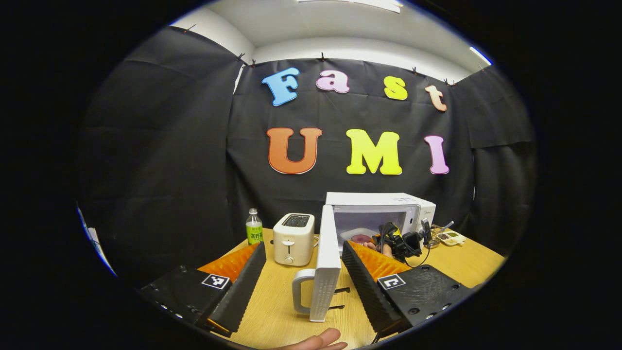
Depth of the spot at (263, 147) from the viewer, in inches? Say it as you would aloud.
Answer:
Thirty-four inches.
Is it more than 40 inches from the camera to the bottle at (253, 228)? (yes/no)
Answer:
No.
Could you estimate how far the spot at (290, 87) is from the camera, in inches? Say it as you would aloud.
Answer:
Thirty-four inches.
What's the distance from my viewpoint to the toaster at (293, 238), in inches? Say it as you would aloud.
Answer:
Seventeen inches.
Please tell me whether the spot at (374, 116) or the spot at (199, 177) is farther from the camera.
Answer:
The spot at (374, 116).
